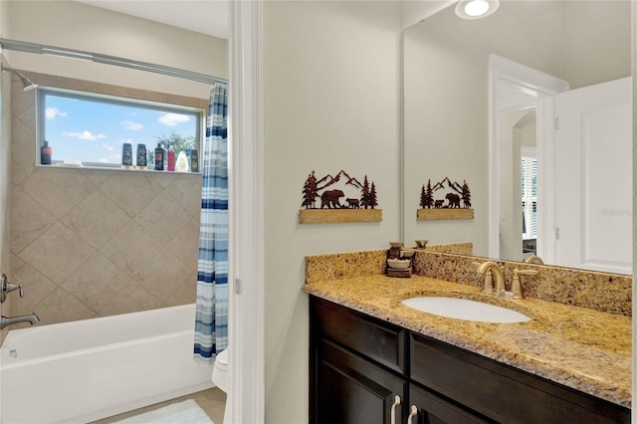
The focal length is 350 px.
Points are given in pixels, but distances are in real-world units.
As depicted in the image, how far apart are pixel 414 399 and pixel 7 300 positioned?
8.83 ft

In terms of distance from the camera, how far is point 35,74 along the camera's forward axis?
2506 millimetres

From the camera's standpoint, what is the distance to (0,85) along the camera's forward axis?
210 centimetres

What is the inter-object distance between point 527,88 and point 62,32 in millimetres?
3063

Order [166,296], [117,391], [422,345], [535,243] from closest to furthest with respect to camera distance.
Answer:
1. [422,345]
2. [535,243]
3. [117,391]
4. [166,296]

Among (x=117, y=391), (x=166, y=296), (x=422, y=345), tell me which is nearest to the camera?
(x=422, y=345)

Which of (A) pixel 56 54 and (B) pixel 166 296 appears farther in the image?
(B) pixel 166 296

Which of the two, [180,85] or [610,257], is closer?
[610,257]

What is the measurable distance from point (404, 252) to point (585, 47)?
3.33ft

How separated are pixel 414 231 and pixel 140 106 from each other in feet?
8.44

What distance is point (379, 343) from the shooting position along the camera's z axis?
1.16 metres

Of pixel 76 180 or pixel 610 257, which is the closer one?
pixel 610 257

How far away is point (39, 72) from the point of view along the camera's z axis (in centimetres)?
252

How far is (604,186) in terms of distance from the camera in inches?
43.0

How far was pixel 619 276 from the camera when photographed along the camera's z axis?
41.6 inches

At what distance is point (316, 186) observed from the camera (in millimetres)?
1512

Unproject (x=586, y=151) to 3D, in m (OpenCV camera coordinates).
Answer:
(0.86, -0.19, 1.13)

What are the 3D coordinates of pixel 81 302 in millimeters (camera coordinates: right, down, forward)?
(-1801, 683, 2668)

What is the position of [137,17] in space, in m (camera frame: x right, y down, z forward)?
(-1.47, -1.58, 2.85)

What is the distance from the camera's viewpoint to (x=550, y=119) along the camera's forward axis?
48.9 inches

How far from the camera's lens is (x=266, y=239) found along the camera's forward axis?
1394 mm

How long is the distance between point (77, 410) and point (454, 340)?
2182 mm

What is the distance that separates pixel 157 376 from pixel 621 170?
2546mm
